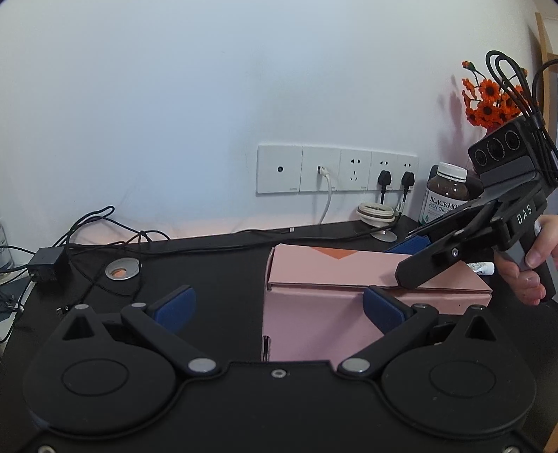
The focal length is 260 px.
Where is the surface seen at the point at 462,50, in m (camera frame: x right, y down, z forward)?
(0.569, -0.548, 0.522)

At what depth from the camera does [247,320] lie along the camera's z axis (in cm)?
27.9

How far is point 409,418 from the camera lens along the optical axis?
37 millimetres

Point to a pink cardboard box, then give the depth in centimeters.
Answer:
(348,274), 15.8 centimeters

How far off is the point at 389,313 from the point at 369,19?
0.600 meters

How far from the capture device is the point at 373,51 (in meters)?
0.450

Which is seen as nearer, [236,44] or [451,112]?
[236,44]

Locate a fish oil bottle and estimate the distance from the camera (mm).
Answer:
[447,194], 434 mm

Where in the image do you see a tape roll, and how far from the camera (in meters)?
(377, 211), 0.518 meters

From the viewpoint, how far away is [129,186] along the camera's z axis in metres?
0.392

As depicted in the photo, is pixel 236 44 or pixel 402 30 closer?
pixel 236 44

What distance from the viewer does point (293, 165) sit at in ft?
1.587

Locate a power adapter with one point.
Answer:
[46, 261]

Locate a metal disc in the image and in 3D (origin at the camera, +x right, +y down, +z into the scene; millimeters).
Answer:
(122, 270), at (-225, 64, 327)

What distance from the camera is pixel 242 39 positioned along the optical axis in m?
0.365

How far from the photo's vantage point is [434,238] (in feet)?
0.696

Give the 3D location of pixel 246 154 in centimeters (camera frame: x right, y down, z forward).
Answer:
(-5.7, -12.7, 44.9)

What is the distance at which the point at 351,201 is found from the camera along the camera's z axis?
0.562m

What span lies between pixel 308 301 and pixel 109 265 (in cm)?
32.8

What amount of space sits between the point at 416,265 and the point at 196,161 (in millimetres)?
382

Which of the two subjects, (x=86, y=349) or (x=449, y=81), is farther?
(x=449, y=81)

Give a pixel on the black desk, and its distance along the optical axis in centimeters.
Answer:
(215, 264), 37.8 centimeters

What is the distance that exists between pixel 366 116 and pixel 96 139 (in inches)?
20.63
